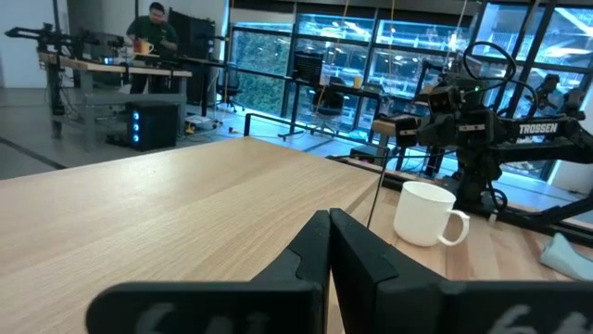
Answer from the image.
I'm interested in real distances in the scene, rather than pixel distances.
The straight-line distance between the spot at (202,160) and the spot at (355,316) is 26.0 cm.
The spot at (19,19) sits 355.7 cm from the camera.
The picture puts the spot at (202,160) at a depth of 30.4 cm.
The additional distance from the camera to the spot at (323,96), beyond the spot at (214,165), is 363.0 cm.
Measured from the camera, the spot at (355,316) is 7.3 cm away.
